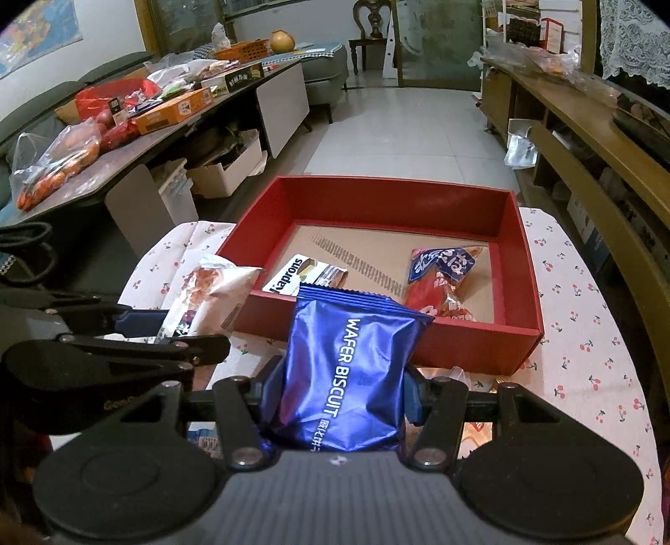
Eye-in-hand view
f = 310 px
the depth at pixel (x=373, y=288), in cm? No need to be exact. 31
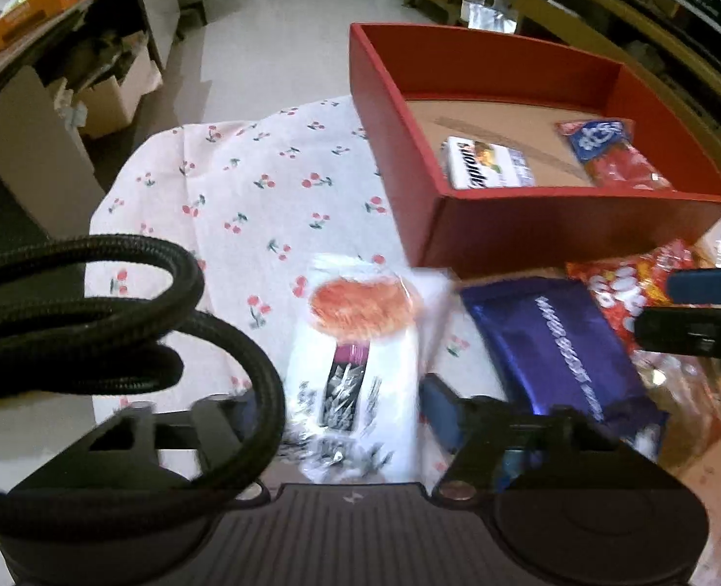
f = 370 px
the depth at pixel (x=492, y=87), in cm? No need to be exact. 27
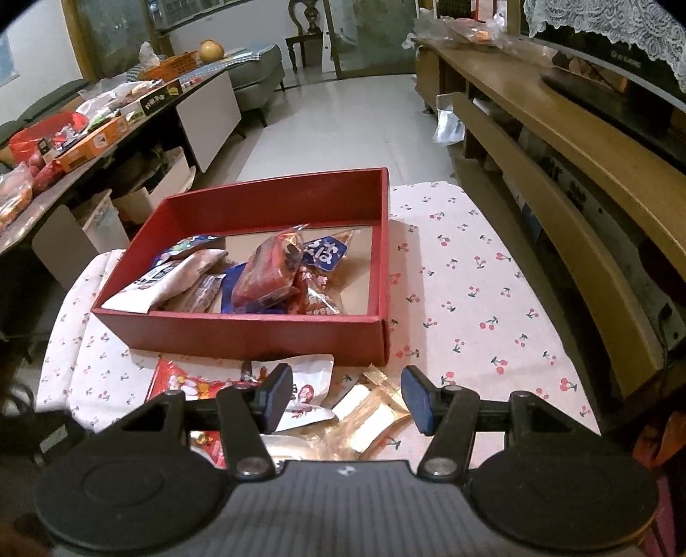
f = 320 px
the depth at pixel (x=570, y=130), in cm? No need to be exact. 26
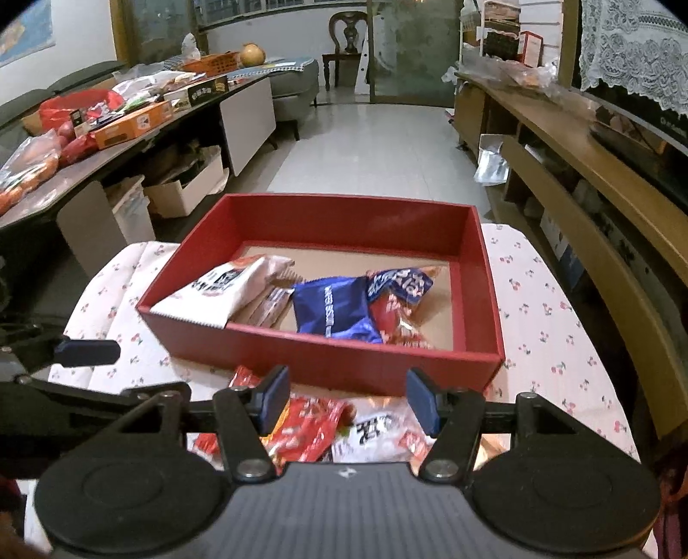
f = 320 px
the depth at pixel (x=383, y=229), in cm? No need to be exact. 34
